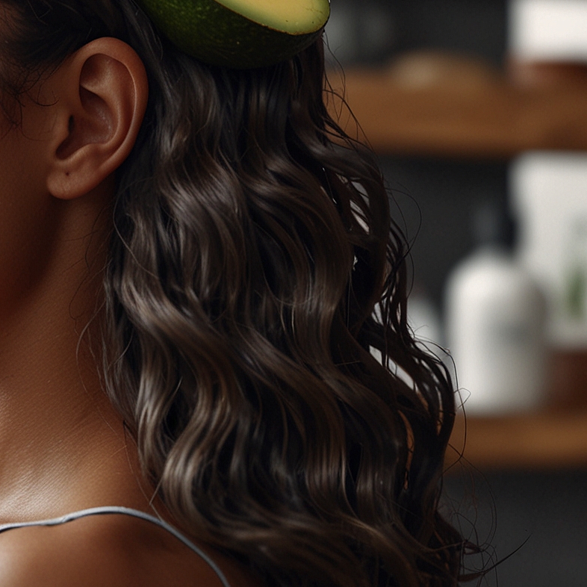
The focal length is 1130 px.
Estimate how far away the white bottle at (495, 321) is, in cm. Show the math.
Endpoints: (495, 204), (495, 414)
True size ≈ 27.2 cm
Apparent size = 414 − 204 = 210 px
Distance = focal length × true size / apparent size = 1130 × 27.2 / 210 = 146.4 cm
